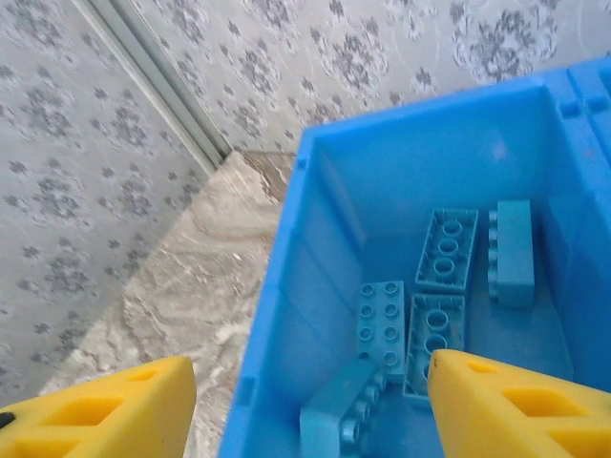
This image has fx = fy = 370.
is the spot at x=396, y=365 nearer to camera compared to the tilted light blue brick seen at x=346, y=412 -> No.
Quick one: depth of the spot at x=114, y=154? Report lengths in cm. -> 43.5 cm.
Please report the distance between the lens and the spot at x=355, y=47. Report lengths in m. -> 0.306 m.
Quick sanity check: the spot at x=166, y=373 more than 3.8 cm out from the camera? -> Yes.
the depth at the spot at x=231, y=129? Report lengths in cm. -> 49.4 cm.
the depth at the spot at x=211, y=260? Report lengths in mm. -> 381 mm.
